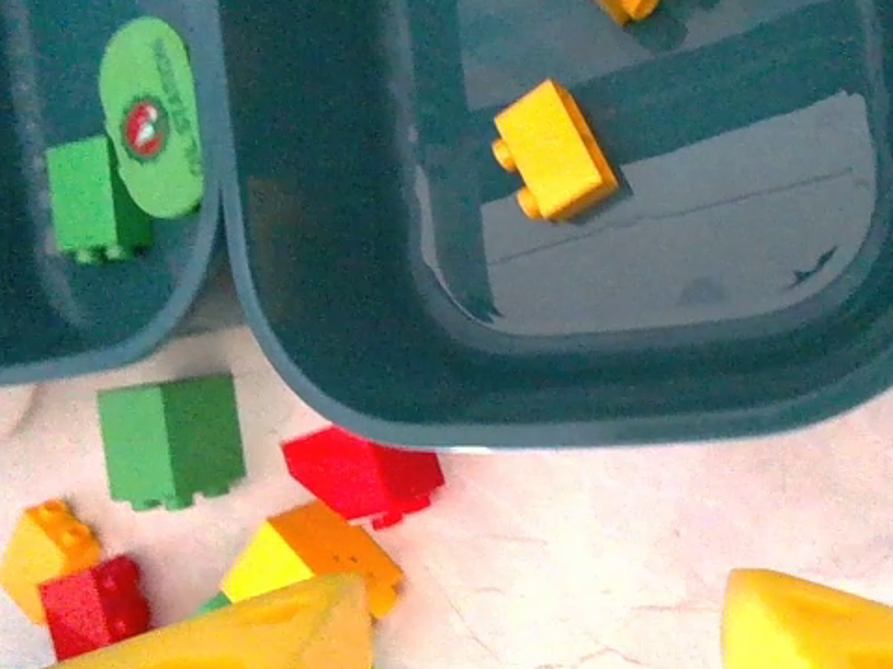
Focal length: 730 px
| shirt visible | N |
